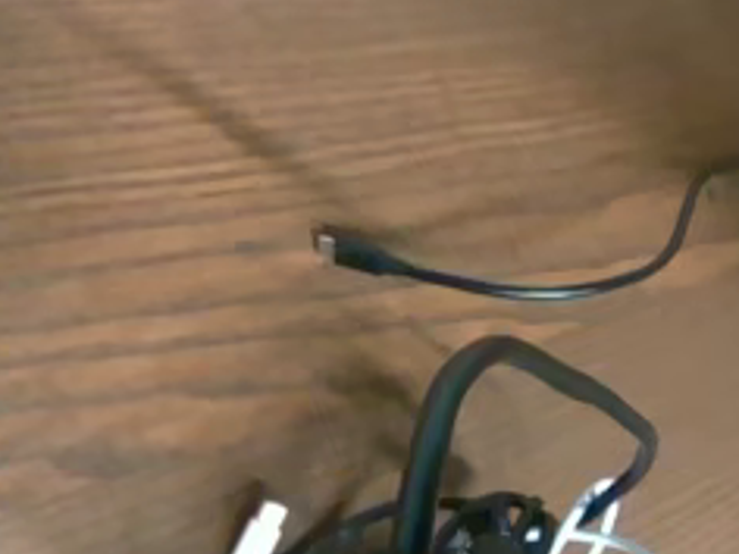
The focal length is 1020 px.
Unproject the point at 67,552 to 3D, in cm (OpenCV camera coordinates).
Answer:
(-8.6, 7.9, 29.9)

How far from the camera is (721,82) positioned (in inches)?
19.28

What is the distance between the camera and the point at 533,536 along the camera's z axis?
14.49 inches

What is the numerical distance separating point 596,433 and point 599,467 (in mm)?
13

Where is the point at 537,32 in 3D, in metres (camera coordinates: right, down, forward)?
(0.073, -0.106, 0.437)

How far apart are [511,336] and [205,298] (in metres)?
0.122

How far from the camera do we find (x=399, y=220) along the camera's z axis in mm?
380

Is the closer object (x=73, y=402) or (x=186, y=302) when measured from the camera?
(x=73, y=402)

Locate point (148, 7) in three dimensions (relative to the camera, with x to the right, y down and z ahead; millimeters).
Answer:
(-76, -93, 350)

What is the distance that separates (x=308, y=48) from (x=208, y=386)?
132 mm

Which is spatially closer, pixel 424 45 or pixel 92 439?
pixel 92 439

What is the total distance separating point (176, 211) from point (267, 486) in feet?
0.309

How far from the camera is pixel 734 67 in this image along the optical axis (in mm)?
498

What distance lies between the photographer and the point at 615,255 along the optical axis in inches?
16.88

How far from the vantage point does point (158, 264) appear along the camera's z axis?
33.1cm

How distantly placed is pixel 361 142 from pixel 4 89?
0.126 m

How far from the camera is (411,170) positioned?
38.8 cm

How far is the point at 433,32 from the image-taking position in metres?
0.409

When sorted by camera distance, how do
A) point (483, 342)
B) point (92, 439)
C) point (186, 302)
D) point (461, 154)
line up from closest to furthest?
point (92, 439) → point (186, 302) → point (483, 342) → point (461, 154)

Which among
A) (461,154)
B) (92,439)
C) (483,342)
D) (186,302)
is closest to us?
(92,439)

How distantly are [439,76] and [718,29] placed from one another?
0.589ft

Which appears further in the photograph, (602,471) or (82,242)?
(602,471)

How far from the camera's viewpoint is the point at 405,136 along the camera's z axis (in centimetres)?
39.0
